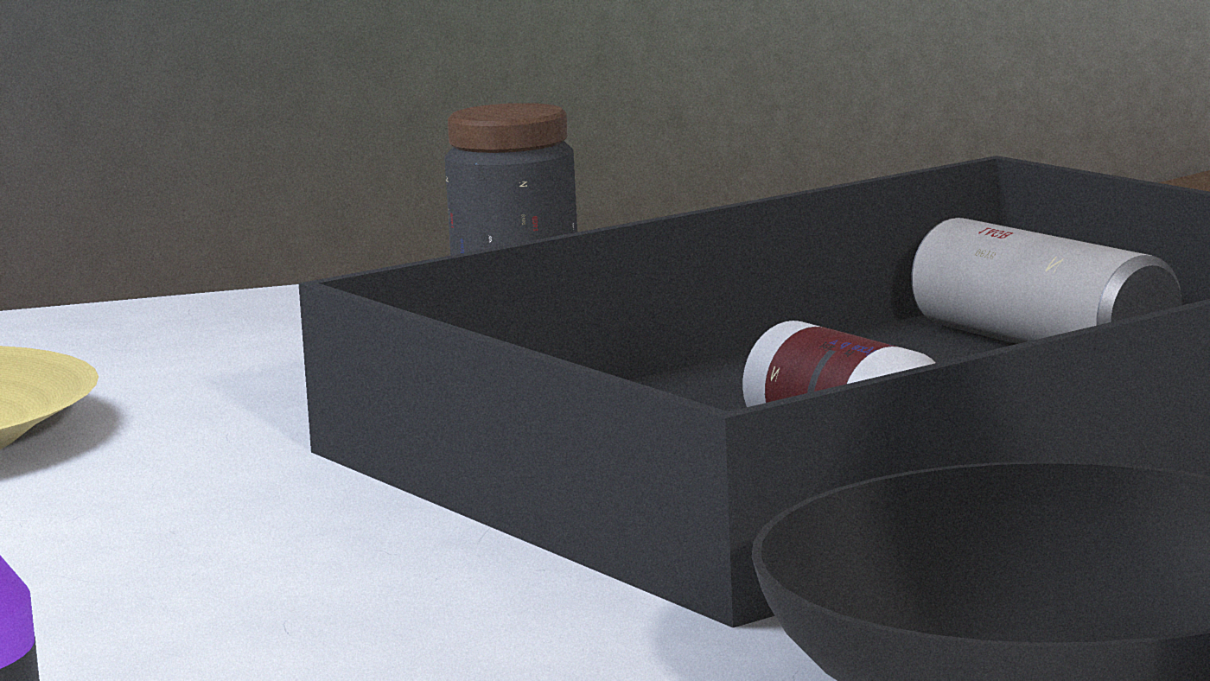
**What's the distance from my viewpoint to the can at 1032,282?**
126 centimetres or so.

**Is pixel 472,460 farther from the camera than pixel 720,249?**
no

**Tell me the distance from the viewpoint to pixel 1083,147.**
Depth: 533 centimetres.

**Between pixel 811,313 and pixel 440,252, which is nearer the lens?**
Looks like pixel 811,313.

**Does pixel 839,434 appear closer to the camera than pixel 1113,169 in this picture?**
yes

**Using depth, how far is the can at 1032,282 from pixel 839,434?**
That's roughly 33 centimetres.

